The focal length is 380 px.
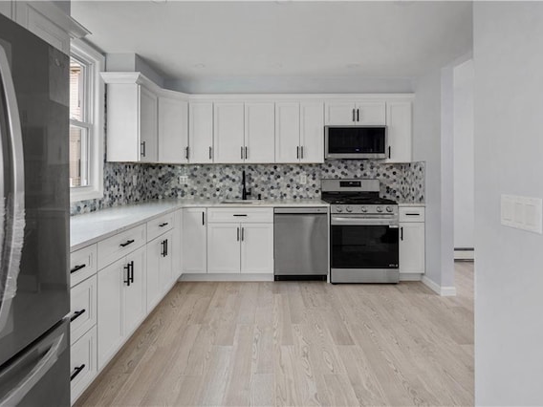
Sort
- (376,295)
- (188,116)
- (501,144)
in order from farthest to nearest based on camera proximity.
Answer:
(188,116)
(376,295)
(501,144)

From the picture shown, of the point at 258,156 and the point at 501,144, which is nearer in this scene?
the point at 501,144

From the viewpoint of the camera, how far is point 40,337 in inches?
50.7

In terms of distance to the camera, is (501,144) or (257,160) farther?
(257,160)

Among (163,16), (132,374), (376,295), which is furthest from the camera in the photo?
(376,295)

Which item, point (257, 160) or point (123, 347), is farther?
point (257, 160)

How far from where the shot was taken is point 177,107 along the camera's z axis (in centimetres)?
455

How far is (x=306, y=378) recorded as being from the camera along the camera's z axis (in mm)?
2232

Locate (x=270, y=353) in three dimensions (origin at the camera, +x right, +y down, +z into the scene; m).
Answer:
(-0.01, 1.00, 2.55)

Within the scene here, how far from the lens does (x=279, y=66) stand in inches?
167

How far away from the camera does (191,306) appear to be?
3.55 m

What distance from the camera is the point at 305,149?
15.2 ft

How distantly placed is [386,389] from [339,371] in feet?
0.98

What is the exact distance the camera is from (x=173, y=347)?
2.67 m

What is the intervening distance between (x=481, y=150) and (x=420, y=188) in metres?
2.90

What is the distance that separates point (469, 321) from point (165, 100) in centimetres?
383

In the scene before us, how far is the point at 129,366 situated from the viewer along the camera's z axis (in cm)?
240

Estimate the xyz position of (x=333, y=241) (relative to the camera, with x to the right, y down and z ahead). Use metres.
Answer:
(0.69, 0.42, 4.30)

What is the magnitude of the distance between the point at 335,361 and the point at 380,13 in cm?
252

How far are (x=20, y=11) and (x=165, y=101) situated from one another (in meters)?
3.21

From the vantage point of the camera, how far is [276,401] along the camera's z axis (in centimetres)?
200

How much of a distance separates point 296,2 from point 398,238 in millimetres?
2688

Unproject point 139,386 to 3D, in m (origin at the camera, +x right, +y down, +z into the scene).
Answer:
(-0.75, 1.03, 2.17)
